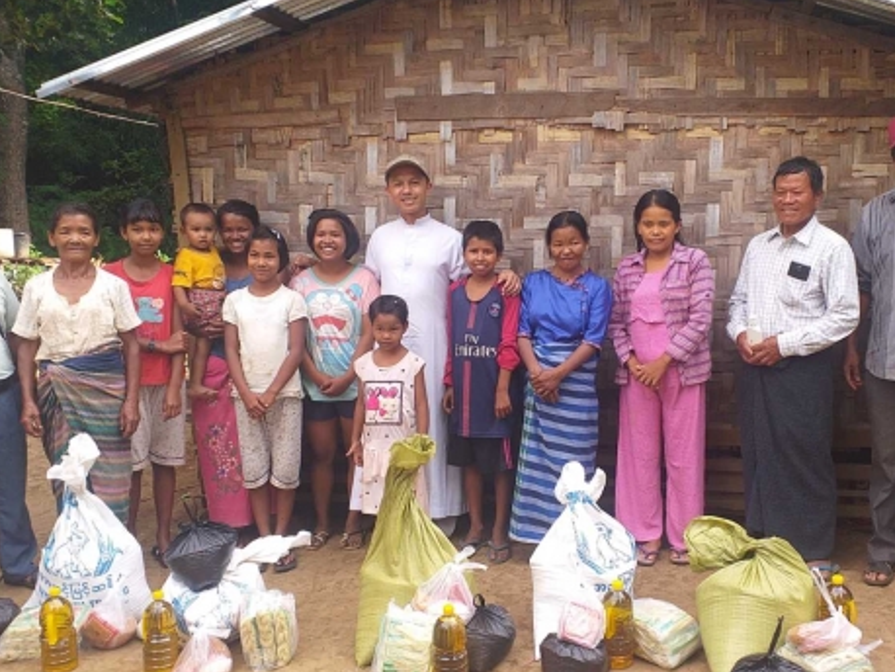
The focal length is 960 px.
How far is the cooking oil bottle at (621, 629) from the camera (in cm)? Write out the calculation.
Edges: (617, 578), (621, 669)
True size ≈ 33.2 cm
Apparent size = √((621 − 617)² + (669 − 578)²) = 91 px
Depth = focal length × true size ÷ apparent size = 960 × 33.2 ÷ 91 = 350.2 cm
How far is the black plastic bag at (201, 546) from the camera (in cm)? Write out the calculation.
Edges: (221, 523), (192, 591)
True size ≈ 28.2 cm
Apparent size = √((221 − 192)² + (591 − 523)²) = 74 px
Depth = focal length × true size ÷ apparent size = 960 × 28.2 ÷ 74 = 365.8 cm
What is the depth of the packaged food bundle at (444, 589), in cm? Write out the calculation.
Edges: (458, 552), (437, 615)
True size ≈ 24.4 cm
Apparent size = √((458 − 437)² + (615 − 552)²) = 66 px
Depth = focal length × true size ÷ apparent size = 960 × 24.4 ÷ 66 = 354.9 cm
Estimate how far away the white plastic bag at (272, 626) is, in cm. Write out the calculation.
Edges: (268, 589), (268, 671)
True size ≈ 30.2 cm
Apparent size = 671 − 589 = 82 px
Depth = focal length × true size ÷ apparent size = 960 × 30.2 ÷ 82 = 353.6 cm
